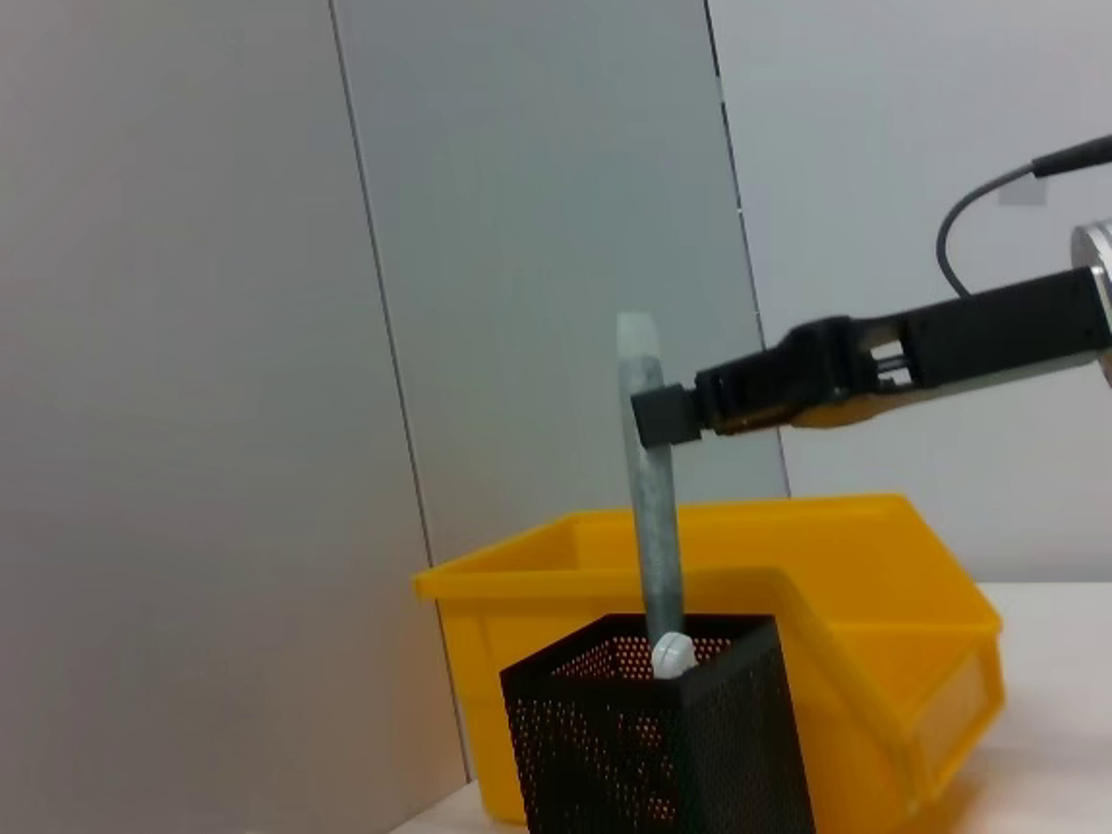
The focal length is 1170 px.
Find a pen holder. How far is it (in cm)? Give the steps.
Pixel: (629, 751)
Edge pixels: (511, 724), (793, 724)
Size in pixels = 793 - 511 = 282 px
Actual size ≈ 9.8 cm
Depth = focal length * actual size / size in pixels = 1170 * 9.8 / 282 = 40.7 cm
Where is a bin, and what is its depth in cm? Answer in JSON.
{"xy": [886, 625], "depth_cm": 54.6}
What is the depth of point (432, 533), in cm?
61.4
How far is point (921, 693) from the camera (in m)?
0.45
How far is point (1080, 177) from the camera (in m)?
0.78
